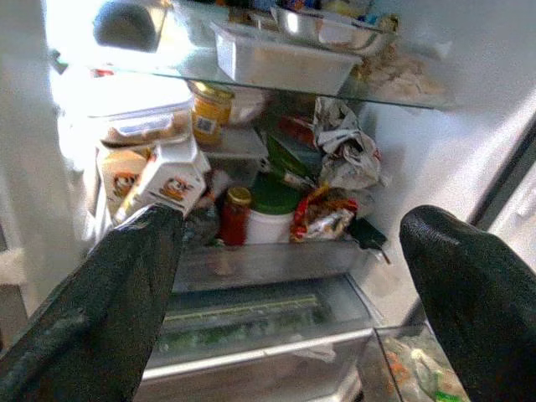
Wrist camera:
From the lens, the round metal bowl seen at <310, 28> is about 0.37 meters away.
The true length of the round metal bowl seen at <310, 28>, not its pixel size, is 0.13 meters.
